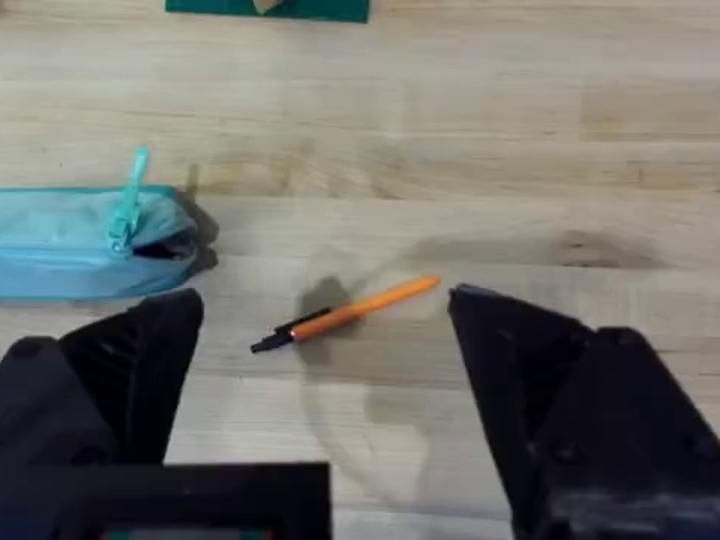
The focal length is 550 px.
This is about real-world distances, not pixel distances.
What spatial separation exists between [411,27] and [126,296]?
0.288 metres

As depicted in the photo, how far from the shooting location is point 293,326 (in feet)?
1.309

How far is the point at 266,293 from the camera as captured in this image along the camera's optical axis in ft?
1.339

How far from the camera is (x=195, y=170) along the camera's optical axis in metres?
0.415

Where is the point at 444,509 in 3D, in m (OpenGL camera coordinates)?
(0.059, -0.170, -0.396)

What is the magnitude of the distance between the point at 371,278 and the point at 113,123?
23.7 centimetres

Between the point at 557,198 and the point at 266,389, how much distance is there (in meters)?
0.253

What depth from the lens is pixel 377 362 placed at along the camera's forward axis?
40.3cm

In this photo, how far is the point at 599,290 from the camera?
0.400 m

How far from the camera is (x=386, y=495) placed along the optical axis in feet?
1.305

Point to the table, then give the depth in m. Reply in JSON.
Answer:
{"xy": [615, 180], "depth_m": 0.404}

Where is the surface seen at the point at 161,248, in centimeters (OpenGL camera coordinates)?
(-12.8, 1.4, -34.4)

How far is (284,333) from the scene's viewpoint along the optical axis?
1.307ft

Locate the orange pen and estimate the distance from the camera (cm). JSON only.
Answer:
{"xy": [345, 317], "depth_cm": 39.9}

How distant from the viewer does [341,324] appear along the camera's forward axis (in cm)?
40.5

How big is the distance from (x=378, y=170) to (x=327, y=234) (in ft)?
0.201
